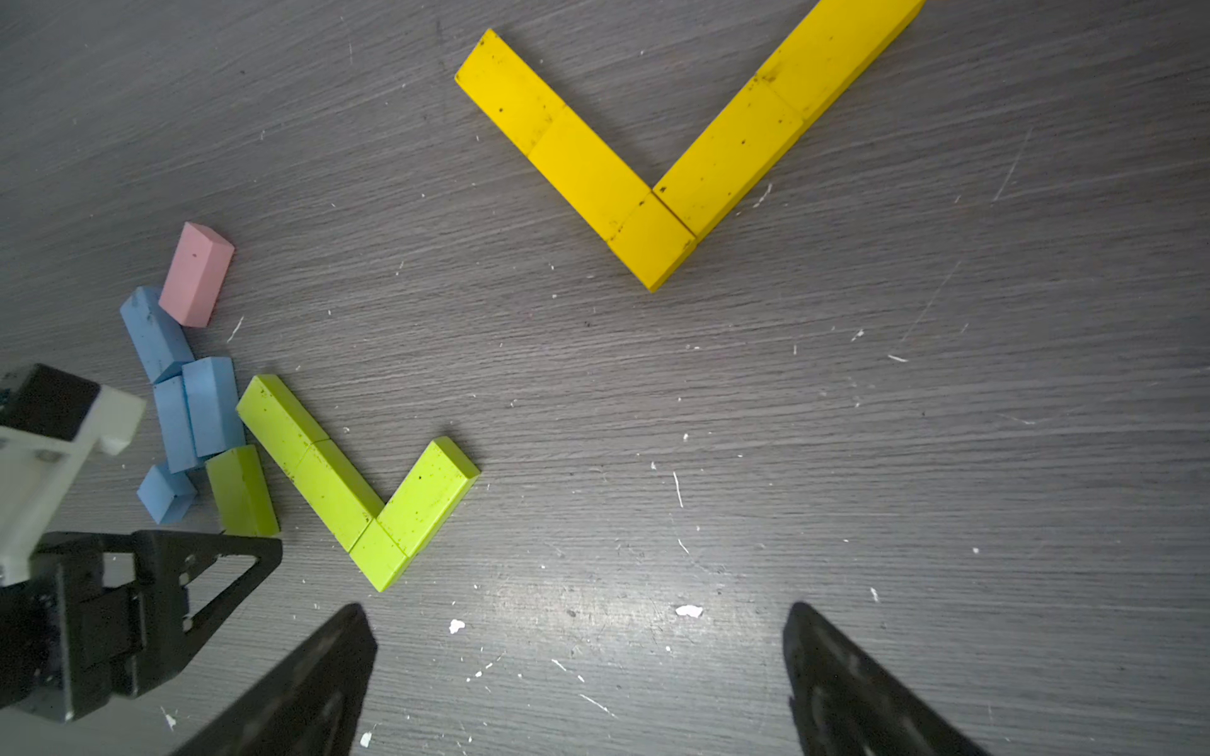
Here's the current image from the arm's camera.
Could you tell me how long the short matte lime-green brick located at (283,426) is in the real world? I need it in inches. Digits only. 2.3
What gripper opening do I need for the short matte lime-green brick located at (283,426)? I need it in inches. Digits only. 1.4
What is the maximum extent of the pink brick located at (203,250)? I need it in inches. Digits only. 2.6
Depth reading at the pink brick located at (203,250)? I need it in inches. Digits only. 11.3
